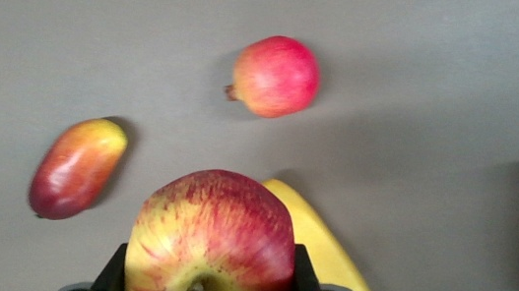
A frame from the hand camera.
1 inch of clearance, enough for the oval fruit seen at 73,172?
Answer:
no
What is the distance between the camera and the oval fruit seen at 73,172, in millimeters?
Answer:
362 millimeters
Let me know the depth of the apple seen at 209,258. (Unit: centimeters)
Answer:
12.5 centimeters
